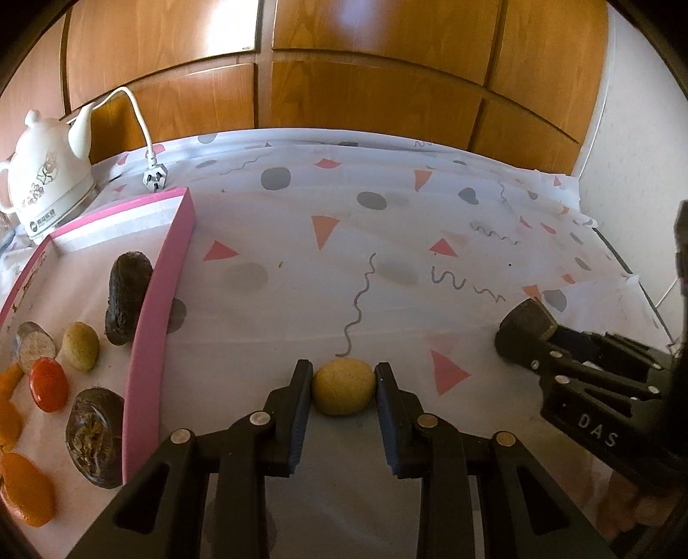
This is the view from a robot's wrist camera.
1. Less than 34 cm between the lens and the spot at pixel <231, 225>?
yes
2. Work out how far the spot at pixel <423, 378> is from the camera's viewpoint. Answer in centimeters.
12.7 cm
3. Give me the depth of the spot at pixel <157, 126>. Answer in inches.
10.8 in
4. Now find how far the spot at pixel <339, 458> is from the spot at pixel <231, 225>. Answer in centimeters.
18.1 cm
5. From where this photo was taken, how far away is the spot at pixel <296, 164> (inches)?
9.6 in
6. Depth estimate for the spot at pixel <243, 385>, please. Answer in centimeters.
11.2 cm
